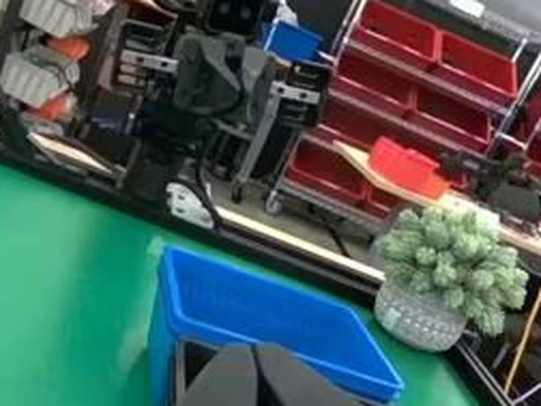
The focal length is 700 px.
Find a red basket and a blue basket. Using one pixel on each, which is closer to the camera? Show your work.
Red basket: pixel (475, 67), depth ≈ 424.0 cm
Blue basket: pixel (224, 303), depth ≈ 49.2 cm
Depths: 49.2 < 424.0
Closer: blue basket
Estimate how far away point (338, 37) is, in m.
4.321
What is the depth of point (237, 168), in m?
4.712
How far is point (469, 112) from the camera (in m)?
4.314
